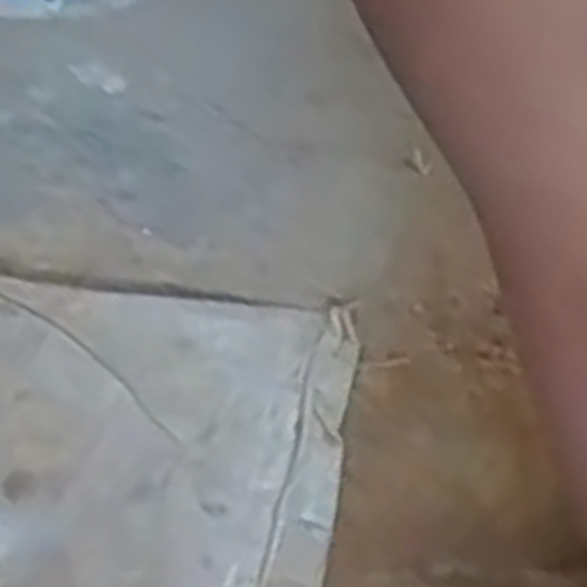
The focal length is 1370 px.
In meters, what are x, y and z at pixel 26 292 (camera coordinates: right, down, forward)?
(-0.128, -0.001, 0.669)

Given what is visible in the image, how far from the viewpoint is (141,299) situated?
0.671m

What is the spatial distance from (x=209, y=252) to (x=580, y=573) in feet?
0.872

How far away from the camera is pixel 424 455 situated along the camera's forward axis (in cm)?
59.9

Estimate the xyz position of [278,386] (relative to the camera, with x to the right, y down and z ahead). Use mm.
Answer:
(-7, 42, 628)

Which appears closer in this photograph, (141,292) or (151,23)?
(141,292)

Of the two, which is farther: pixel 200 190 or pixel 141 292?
pixel 200 190

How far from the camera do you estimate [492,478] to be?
0.583 metres

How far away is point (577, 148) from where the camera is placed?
0.744ft

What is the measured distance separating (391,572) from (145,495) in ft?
0.342

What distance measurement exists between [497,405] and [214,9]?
0.369 metres

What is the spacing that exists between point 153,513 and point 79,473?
0.041 m

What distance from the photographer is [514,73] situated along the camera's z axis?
0.224 m

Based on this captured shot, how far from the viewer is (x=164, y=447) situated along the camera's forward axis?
23.29 inches

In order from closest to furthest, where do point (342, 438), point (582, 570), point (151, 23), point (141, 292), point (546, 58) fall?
1. point (546, 58)
2. point (582, 570)
3. point (342, 438)
4. point (141, 292)
5. point (151, 23)

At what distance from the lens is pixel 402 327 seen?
0.660 meters

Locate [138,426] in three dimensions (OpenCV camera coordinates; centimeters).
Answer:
(-6.7, 5.7, 60.1)

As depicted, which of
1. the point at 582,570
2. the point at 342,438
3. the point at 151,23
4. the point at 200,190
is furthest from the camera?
the point at 151,23

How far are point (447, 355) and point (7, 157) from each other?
281mm

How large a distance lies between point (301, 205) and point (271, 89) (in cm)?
15.1

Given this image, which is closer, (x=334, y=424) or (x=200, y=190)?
(x=334, y=424)

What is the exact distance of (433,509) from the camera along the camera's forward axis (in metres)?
0.575

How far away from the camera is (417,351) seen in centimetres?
64.7
